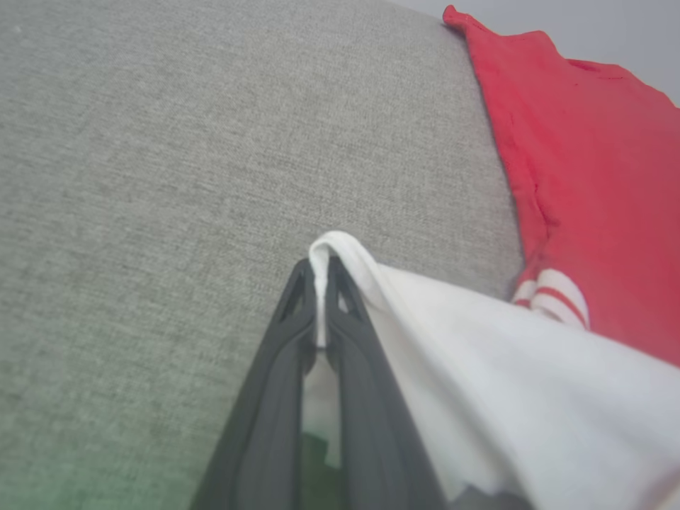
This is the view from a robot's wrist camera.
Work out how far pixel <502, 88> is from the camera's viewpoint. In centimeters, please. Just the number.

19.7

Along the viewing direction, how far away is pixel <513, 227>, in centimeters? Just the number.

13.6

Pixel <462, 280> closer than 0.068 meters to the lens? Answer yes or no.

no

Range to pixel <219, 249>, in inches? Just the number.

4.0

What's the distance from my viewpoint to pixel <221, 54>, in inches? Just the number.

6.0

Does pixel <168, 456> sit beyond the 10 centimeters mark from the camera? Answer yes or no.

no

